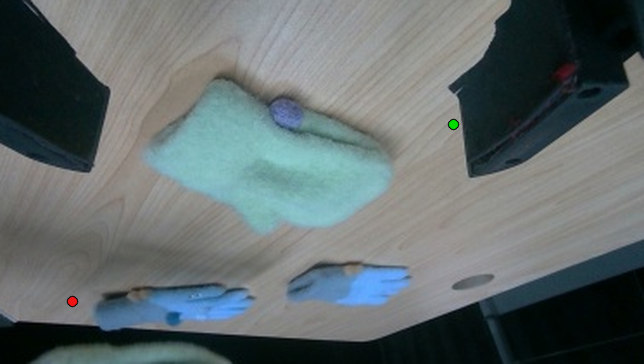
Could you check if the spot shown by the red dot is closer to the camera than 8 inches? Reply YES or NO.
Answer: NO
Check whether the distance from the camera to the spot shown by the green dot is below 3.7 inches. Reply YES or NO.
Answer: NO
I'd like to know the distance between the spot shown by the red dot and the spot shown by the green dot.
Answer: 13.8 inches
